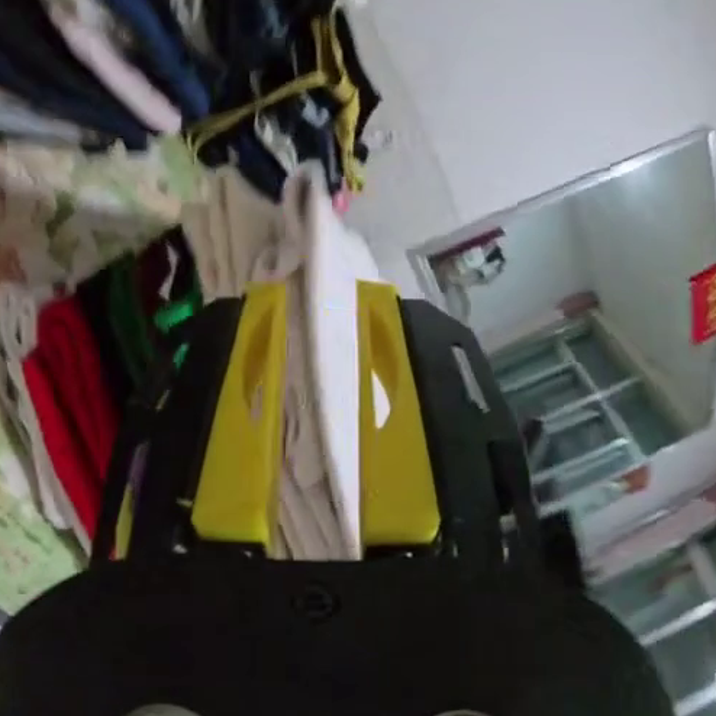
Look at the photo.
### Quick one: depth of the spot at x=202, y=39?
approx. 41.8cm

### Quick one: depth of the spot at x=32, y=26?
approx. 21.8cm

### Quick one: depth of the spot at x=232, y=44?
approx. 45.8cm

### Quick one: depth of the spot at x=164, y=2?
approx. 30.2cm

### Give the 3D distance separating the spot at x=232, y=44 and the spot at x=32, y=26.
approx. 31.2cm

